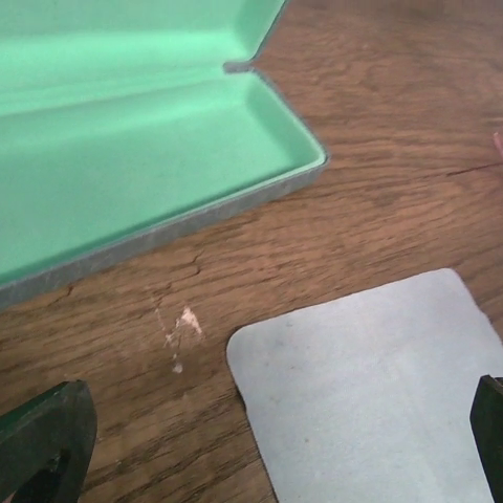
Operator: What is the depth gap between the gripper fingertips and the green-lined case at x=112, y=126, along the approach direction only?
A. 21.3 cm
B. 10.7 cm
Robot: B
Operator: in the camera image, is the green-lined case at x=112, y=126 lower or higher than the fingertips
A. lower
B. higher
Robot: B
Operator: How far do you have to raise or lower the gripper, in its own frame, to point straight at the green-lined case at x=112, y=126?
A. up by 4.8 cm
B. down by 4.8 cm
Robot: A
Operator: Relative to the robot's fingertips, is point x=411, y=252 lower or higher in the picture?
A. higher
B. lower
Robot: A
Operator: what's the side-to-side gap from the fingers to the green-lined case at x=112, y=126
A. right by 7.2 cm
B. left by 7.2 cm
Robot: B
